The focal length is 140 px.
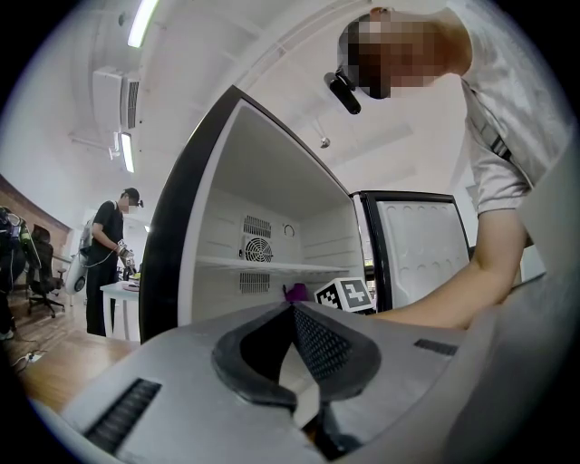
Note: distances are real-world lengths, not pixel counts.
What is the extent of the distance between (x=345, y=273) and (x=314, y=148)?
3.204m

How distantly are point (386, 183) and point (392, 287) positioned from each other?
172.98 inches

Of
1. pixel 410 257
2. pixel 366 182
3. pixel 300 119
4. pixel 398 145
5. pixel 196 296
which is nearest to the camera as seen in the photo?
pixel 196 296

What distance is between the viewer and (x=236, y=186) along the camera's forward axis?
0.983 ft

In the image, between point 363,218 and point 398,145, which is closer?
point 363,218

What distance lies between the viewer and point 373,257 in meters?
0.326

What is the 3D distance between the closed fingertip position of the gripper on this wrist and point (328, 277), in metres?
0.302

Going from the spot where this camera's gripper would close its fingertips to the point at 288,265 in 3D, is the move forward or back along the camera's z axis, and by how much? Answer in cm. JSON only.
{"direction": "forward", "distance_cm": 6.9}

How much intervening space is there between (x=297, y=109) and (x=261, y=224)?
2752 millimetres

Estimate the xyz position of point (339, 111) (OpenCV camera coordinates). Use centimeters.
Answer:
(92.0, -225.6, 200.9)

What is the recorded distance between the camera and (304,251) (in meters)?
0.468

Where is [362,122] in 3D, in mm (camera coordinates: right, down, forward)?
(1471, -2213, 2154)

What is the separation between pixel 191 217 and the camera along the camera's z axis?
0.249ft

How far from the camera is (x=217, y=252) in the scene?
274mm

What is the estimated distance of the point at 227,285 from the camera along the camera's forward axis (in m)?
0.272

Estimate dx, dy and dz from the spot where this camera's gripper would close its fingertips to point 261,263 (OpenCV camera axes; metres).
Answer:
(-0.041, -0.017, 0.040)

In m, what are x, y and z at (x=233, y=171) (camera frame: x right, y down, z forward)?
(-0.116, -0.122, 0.254)

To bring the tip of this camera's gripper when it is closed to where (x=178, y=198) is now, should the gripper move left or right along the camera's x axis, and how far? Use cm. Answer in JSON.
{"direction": "left", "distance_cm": 7.9}

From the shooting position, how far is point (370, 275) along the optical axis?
32.6cm

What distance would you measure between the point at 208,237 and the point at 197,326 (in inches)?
9.48

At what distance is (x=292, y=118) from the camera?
217.2cm

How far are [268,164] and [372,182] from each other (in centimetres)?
424.0

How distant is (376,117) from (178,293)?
3.507 metres

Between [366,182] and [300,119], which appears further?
[366,182]

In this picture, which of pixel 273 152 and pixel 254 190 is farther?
pixel 254 190

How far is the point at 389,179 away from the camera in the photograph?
10.988ft

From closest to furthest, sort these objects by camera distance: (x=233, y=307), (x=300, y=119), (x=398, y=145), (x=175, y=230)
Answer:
(x=175, y=230) → (x=233, y=307) → (x=300, y=119) → (x=398, y=145)
